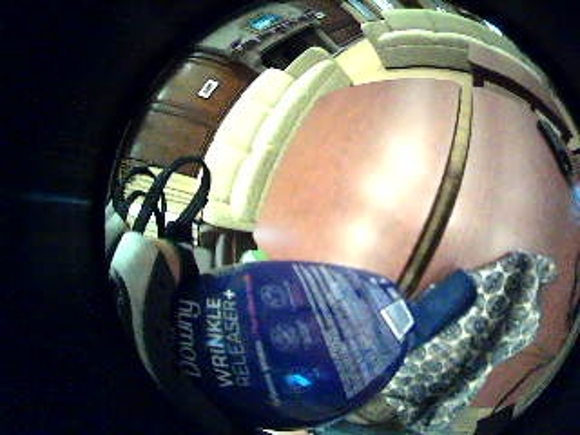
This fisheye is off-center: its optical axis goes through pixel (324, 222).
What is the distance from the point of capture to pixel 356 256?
27.7 cm

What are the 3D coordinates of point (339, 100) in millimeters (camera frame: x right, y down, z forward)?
(60, -478, 417)

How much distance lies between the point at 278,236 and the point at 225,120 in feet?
4.129

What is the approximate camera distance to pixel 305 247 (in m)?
0.383

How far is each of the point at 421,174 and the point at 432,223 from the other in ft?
0.310

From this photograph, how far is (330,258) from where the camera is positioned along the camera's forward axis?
31.8 cm

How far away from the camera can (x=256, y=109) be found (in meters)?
0.893

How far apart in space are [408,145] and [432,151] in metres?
0.054

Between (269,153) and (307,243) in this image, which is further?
(269,153)

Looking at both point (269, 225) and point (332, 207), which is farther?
point (269, 225)

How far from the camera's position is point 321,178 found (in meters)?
0.395

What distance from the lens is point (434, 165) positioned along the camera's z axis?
0.656ft

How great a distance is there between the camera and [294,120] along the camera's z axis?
852 millimetres

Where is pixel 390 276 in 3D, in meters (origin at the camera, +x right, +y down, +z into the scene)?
(0.119, 0.097, 0.221)

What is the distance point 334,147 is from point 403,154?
213mm

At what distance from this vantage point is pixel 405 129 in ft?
0.809

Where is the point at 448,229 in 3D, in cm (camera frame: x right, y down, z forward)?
(20.3, 1.1, 17.3)

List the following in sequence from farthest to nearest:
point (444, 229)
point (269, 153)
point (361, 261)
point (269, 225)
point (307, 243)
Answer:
1. point (269, 153)
2. point (269, 225)
3. point (307, 243)
4. point (361, 261)
5. point (444, 229)

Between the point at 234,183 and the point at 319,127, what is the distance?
104.4cm

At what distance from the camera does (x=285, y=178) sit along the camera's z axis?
540 millimetres

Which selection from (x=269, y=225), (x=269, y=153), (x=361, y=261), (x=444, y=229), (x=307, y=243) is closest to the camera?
(x=444, y=229)

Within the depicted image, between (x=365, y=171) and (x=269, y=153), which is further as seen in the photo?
(x=269, y=153)

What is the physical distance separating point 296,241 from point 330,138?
0.351m
